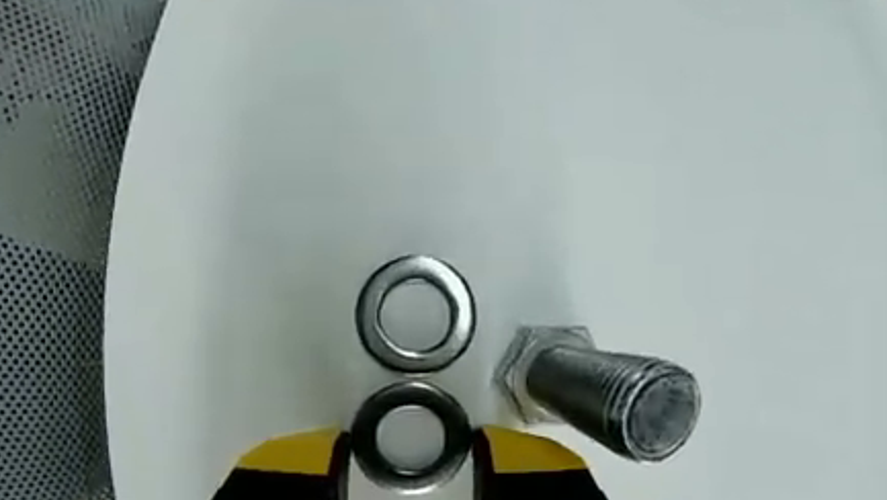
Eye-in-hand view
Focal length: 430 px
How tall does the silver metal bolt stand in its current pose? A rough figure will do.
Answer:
About 7 cm
